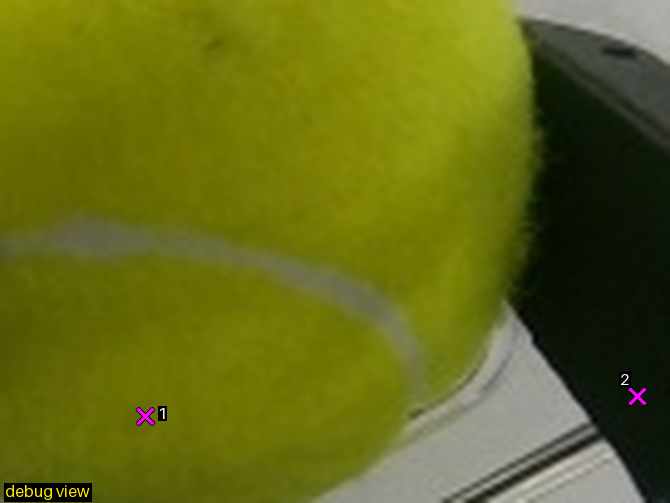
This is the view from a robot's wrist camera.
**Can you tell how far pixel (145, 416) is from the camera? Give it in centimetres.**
I'd estimate 8.8 cm.

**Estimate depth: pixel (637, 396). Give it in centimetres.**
Estimated at 9.7 cm.

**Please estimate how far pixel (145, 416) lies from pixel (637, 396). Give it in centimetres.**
Straight line: 4.1 cm.

